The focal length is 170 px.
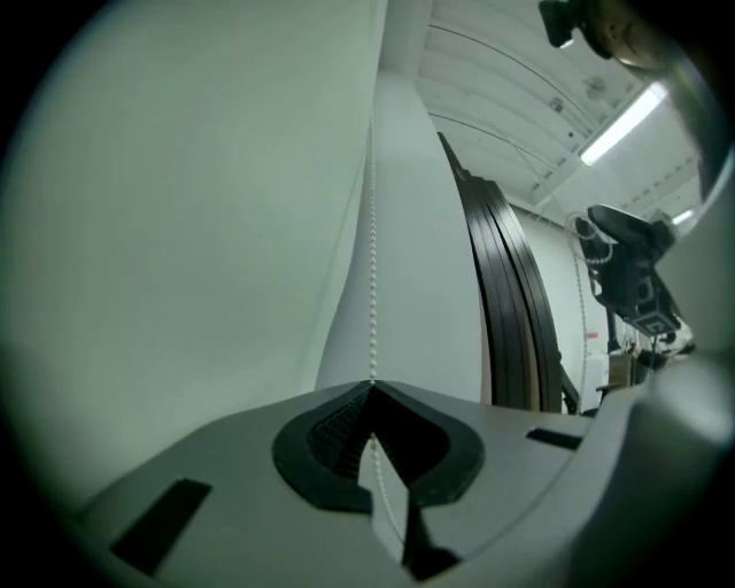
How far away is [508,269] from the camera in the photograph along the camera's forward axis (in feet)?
1.54

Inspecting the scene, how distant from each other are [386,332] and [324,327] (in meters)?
0.08

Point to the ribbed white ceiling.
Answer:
(494, 70)

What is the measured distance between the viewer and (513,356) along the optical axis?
39.9cm

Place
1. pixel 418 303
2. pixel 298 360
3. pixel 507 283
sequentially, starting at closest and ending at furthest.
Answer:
pixel 298 360
pixel 418 303
pixel 507 283

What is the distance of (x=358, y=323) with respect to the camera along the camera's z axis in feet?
0.73

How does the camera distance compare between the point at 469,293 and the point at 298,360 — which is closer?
the point at 298,360

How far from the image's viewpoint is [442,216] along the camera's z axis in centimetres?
27.4

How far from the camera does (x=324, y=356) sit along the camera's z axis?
209mm

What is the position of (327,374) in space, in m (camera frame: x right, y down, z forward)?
(-0.052, 0.102, 0.203)

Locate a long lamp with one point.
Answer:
[626, 125]

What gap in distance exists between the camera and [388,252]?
249mm

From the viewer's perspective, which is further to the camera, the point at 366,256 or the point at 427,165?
the point at 427,165

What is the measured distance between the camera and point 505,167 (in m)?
1.36

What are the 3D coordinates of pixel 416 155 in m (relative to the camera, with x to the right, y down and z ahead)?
(0.103, -0.306, 0.313)

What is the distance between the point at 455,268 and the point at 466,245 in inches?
2.13

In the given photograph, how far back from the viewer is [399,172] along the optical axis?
0.29 meters

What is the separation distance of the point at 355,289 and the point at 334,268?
0.141 feet

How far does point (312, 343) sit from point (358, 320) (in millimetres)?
66
